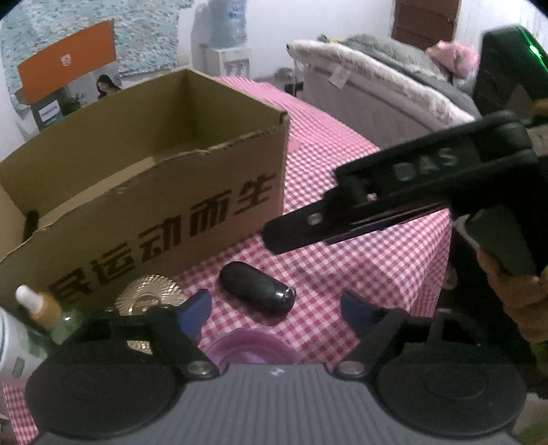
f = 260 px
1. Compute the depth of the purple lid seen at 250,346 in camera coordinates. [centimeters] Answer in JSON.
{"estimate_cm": 16.9}
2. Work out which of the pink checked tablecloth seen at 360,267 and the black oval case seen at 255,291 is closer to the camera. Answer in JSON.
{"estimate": "black oval case"}
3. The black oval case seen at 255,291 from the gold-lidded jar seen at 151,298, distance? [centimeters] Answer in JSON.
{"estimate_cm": 7.5}
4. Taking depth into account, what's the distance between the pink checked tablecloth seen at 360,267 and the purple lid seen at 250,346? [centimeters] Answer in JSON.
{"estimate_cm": 11.3}
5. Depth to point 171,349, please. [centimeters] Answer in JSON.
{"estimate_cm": 6.8}
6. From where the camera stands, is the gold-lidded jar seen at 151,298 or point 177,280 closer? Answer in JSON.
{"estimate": "gold-lidded jar seen at 151,298"}
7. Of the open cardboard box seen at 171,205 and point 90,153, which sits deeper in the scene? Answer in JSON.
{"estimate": "point 90,153"}
